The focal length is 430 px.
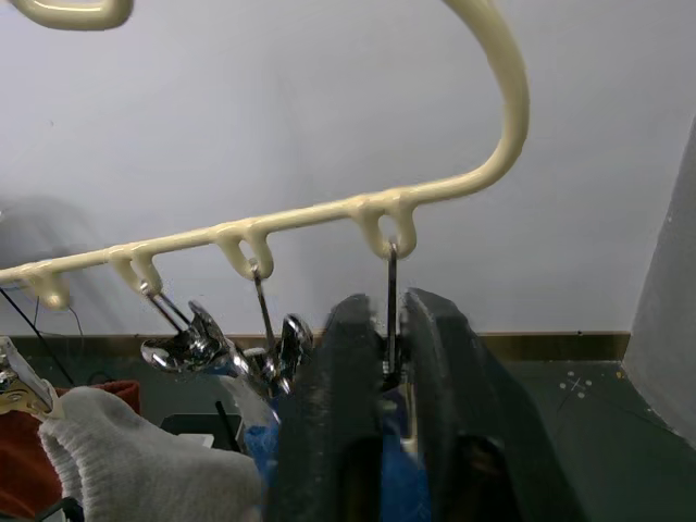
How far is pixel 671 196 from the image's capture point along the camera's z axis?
2.694ft

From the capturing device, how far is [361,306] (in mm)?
90

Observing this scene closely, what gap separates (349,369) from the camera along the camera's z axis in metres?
0.070

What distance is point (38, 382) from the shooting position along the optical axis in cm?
19.0

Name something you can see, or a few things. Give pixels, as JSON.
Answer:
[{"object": "hanger bar", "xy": [326, 211]}]

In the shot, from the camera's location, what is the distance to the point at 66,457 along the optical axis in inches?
7.43

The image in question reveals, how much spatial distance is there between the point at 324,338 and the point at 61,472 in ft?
0.596

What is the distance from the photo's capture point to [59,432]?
0.184m

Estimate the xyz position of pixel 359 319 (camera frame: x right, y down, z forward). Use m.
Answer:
(0.002, 0.012, 0.084)

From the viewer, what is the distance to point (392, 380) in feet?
0.280

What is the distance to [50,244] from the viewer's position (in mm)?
1076

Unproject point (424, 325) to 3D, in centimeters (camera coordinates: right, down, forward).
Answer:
(1.5, 1.3, 8.4)
